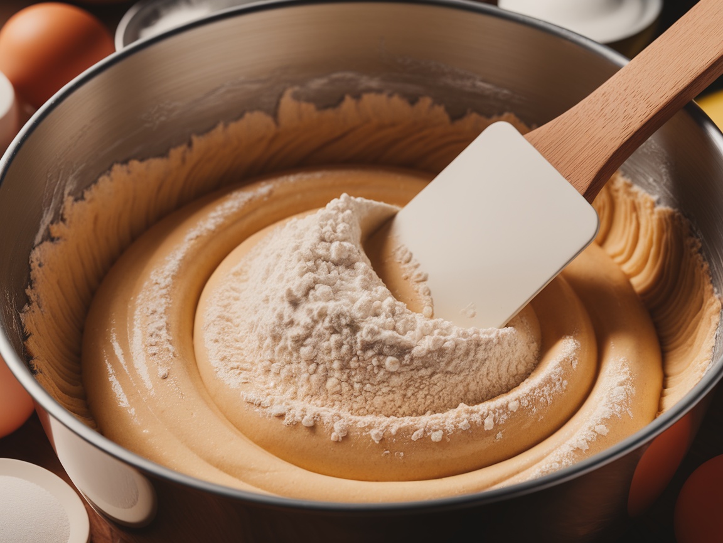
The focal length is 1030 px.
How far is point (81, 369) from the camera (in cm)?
32.3
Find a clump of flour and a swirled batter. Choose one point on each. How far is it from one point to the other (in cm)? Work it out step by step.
Clump of flour: pixel (348, 334), depth ≈ 29.2 cm
Swirled batter: pixel (303, 415), depth ≈ 29.1 cm
Gap in the image plane ≈ 2.6 cm
Depth gap = 29.2 - 29.1 = 0.1 cm
Total distance = √(gap in the image plane² + depth gap²) = √(2.6² + 0.1²) = 2.6 cm
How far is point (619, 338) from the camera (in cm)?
32.5
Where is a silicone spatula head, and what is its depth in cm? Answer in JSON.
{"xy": [493, 228], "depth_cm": 31.9}
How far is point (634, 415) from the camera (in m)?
0.299
